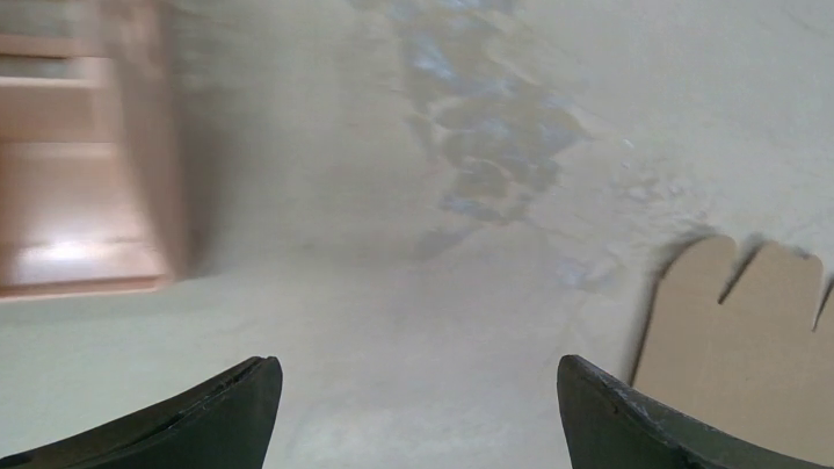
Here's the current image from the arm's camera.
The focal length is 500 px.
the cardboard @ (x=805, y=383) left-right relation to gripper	right
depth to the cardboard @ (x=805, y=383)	13 inches
